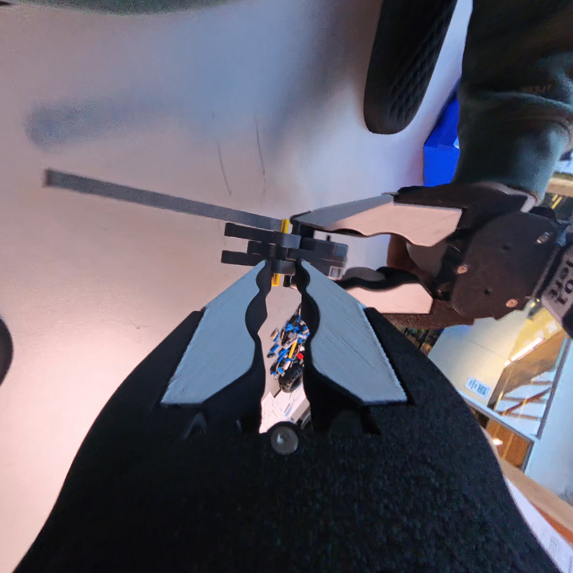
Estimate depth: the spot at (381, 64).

approx. 229 mm

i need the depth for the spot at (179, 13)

approx. 121 mm

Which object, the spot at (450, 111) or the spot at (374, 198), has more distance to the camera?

the spot at (450, 111)

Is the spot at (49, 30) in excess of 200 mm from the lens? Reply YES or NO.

NO

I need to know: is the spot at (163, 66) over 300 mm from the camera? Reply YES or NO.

NO

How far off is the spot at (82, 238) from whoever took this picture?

approx. 134 mm

